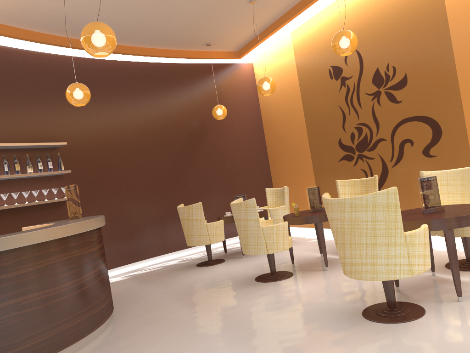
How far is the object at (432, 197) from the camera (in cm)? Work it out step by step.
Opposite edges: (426, 176), (434, 212)
True span ≈ 32.7 cm
Apparent span = √((434 - 426)² + (212 - 176)²) = 37 px
Focal length ≈ 410 px
Distance = focal length · true span / apparent span = 410 · 32.7 / 37 = 362.4 cm
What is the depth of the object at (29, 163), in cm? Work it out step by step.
Opposite edges: (27, 154), (30, 173)
True span ≈ 28.2 cm
Apparent span = √((30 - 27)² + (173 - 154)²) = 19 px
Distance = focal length · true span / apparent span = 410 · 28.2 / 19 = 608.5 cm
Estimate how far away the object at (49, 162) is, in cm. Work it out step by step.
Opposite edges: (48, 154), (50, 171)
True span ≈ 28.0 cm
Apparent span = √((50 - 48)² + (171 - 154)²) = 17 px
Distance = focal length · true span / apparent span = 410 · 28.0 / 17 = 675.3 cm
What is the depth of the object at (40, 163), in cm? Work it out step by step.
Opposite edges: (38, 154), (40, 172)
True span ≈ 28.5 cm
Apparent span = √((40 - 38)² + (172 - 154)²) = 18 px
Distance = focal length · true span / apparent span = 410 · 28.5 / 18 = 649.2 cm
